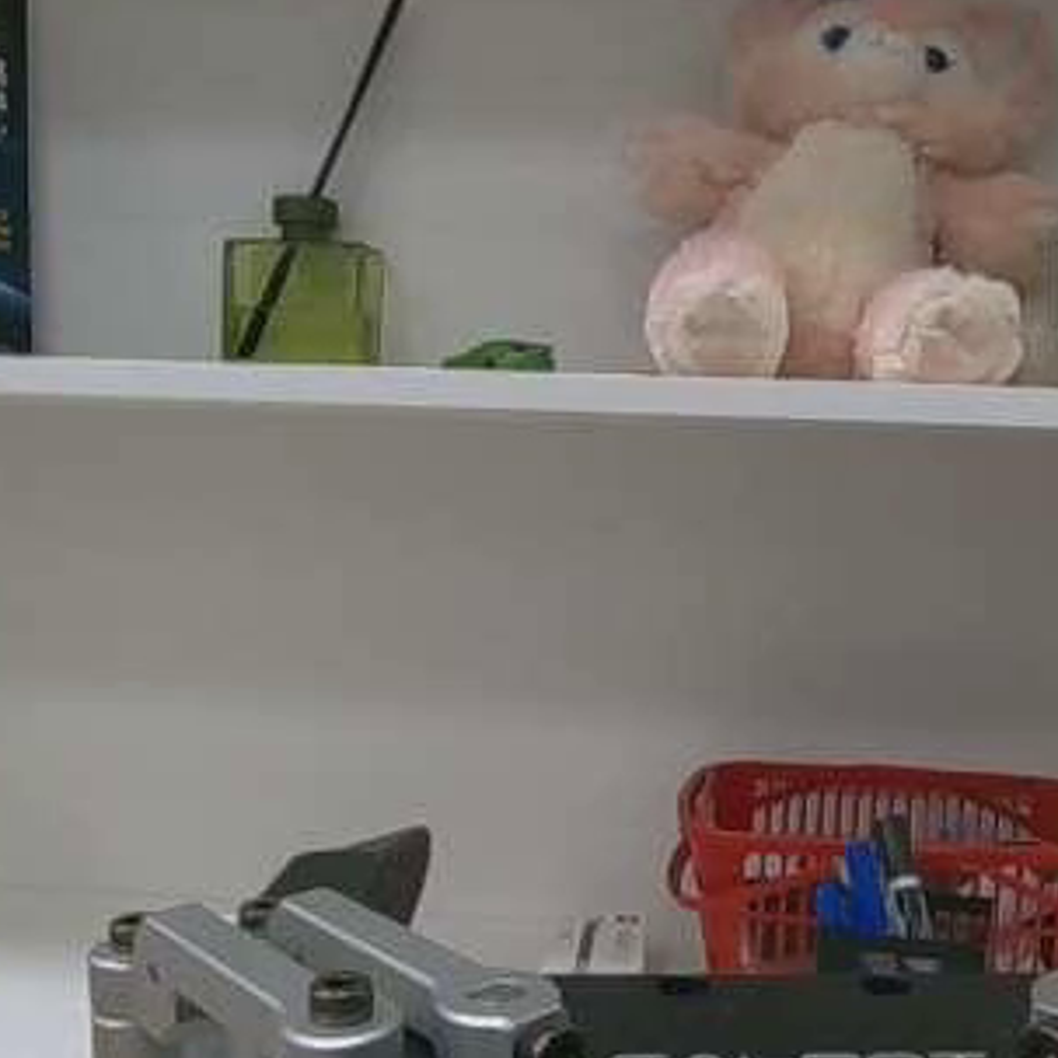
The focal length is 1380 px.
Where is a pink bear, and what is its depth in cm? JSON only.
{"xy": [867, 225], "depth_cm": 74.1}
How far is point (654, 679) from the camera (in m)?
0.89
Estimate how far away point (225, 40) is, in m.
0.89
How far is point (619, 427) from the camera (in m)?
0.69
